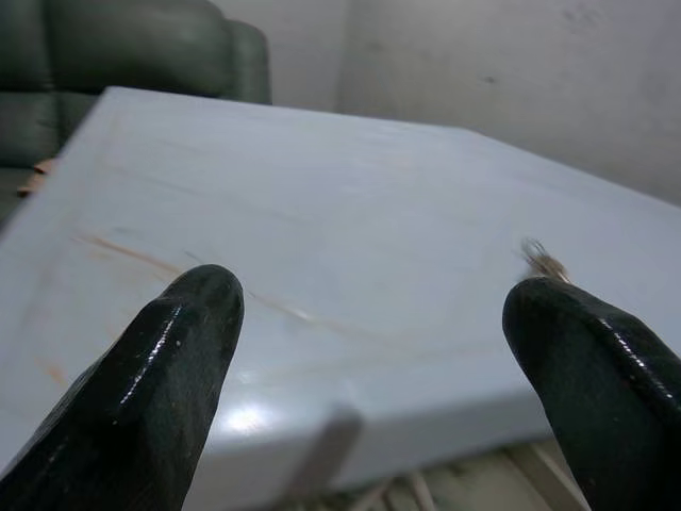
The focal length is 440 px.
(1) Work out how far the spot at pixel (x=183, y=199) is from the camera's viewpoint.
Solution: Roughly 35.9 centimeters.
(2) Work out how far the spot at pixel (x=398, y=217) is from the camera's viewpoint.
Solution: Roughly 39.7 centimeters.
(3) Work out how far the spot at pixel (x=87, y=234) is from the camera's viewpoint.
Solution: Roughly 28.2 centimeters.
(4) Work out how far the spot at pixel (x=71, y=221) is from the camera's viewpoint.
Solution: Roughly 29.5 centimeters.
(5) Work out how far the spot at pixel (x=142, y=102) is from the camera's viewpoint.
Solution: Roughly 68.4 centimeters.
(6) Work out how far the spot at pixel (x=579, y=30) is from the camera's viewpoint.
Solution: Roughly 88.8 centimeters.
